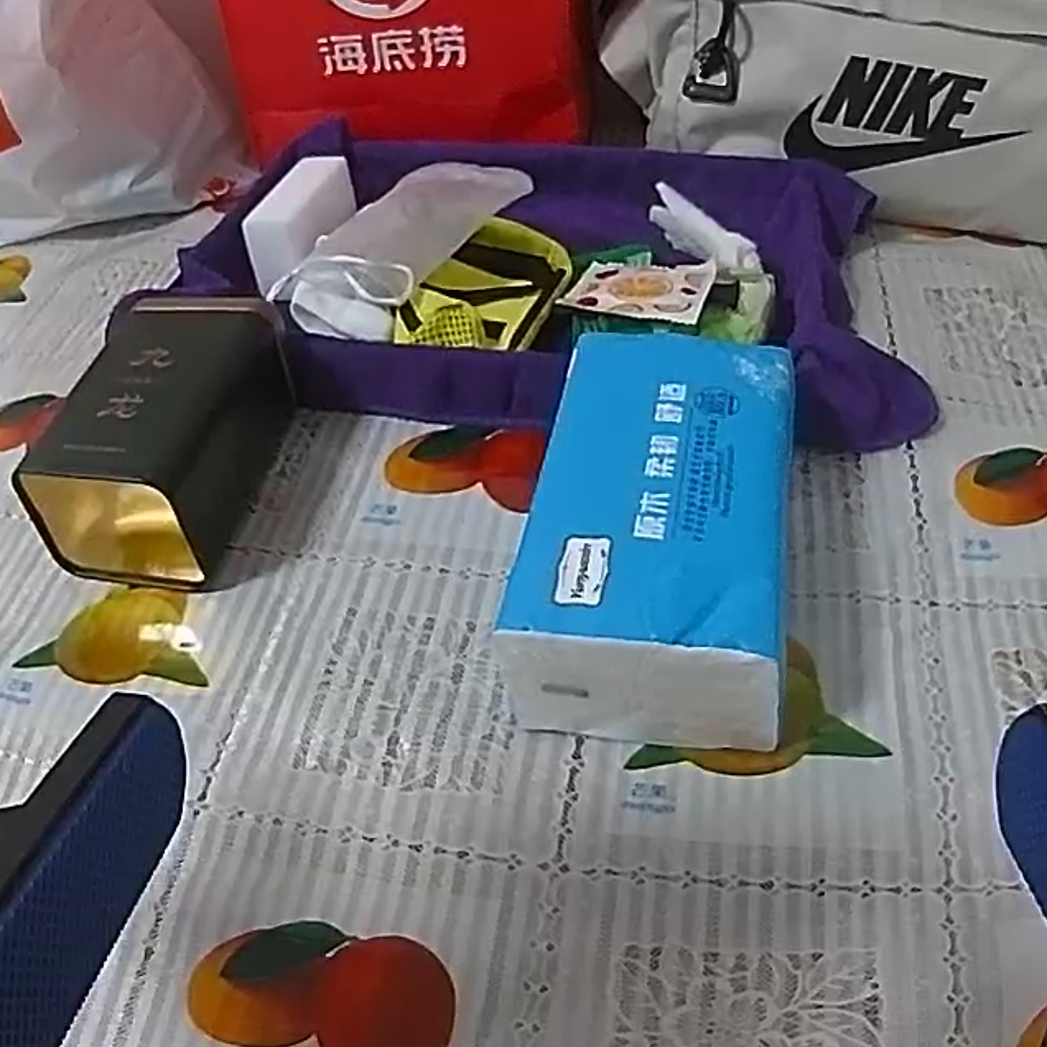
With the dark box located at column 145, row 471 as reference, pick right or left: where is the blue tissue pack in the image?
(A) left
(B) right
(B) right
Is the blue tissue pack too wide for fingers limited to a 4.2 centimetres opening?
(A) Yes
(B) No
(A) Yes
